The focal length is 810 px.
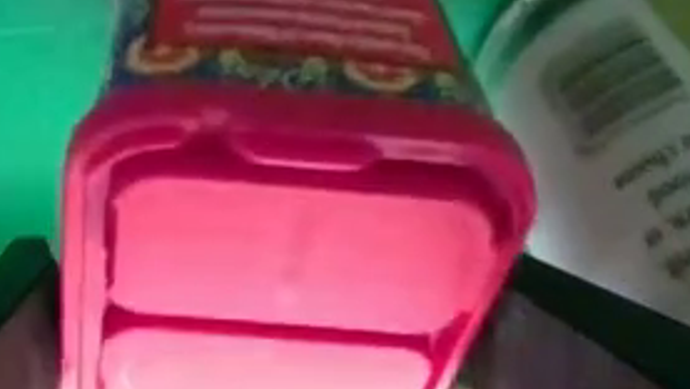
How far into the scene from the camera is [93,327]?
88mm

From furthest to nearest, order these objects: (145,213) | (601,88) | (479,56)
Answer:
(479,56)
(601,88)
(145,213)

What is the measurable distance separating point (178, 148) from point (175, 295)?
19 millimetres

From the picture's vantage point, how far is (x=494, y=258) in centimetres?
8.7

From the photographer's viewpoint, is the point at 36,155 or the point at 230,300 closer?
the point at 230,300

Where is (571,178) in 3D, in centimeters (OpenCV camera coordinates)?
(3.3, -0.3, 12.9)

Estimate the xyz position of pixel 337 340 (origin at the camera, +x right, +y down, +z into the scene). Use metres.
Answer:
(-0.001, 0.016, 0.093)

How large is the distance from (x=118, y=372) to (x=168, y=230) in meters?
0.023

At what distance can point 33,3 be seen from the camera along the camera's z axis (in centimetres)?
15.6

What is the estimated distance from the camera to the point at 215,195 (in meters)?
0.078

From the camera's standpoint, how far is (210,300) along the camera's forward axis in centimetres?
8.7

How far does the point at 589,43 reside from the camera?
141 mm

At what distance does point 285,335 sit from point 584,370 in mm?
30

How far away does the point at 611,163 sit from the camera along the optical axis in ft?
0.409

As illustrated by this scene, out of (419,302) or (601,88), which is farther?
(601,88)

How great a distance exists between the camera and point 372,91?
83 millimetres

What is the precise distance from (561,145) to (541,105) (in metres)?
0.011

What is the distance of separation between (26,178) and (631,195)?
0.134 meters

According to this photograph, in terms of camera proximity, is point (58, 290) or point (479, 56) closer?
point (58, 290)

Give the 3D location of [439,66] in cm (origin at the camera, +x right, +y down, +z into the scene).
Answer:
(1.0, -1.4, 8.9)

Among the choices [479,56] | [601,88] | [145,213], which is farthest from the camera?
[479,56]

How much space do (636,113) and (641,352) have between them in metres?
0.057

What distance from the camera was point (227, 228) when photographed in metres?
0.081
